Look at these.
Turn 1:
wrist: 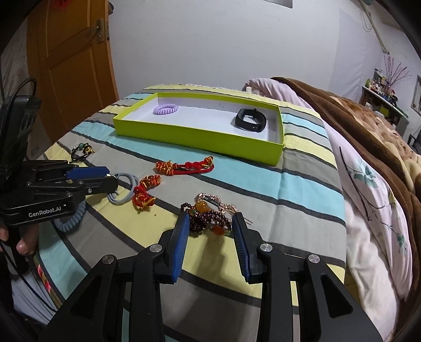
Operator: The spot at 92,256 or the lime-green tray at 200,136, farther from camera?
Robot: The lime-green tray at 200,136.
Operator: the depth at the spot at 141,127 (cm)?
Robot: 22.8 centimetres.
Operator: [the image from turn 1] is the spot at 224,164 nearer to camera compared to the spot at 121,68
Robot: Yes.
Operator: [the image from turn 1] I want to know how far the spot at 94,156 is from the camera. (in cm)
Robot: 22.1 centimetres.
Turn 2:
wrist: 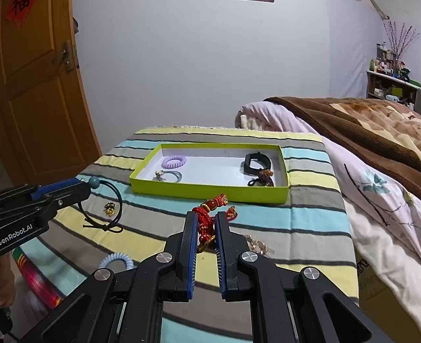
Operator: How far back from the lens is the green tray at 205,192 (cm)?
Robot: 32.6 centimetres.
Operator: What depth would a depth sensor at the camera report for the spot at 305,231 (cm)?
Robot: 25.6 centimetres.
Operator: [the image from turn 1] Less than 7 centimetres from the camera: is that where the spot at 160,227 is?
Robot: No.
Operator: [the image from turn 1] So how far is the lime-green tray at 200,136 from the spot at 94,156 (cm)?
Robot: 18.2 centimetres.
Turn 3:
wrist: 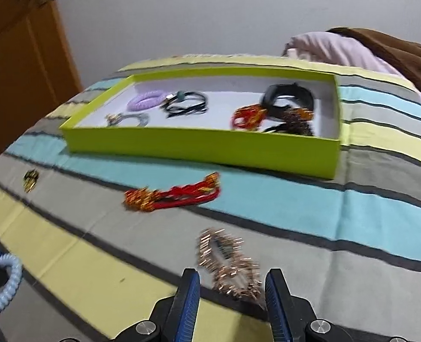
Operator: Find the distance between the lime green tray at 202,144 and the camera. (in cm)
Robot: 20.4 centimetres.
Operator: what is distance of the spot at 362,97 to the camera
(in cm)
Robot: 27.4 centimetres.
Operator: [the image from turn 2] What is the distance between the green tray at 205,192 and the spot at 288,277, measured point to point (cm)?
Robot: 26.2 centimetres.
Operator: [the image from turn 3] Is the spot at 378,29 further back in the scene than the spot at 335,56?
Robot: Yes.
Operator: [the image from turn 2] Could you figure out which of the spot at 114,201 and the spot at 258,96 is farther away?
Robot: The spot at 258,96.
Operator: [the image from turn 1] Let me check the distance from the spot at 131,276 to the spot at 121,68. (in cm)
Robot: 153.5 centimetres.
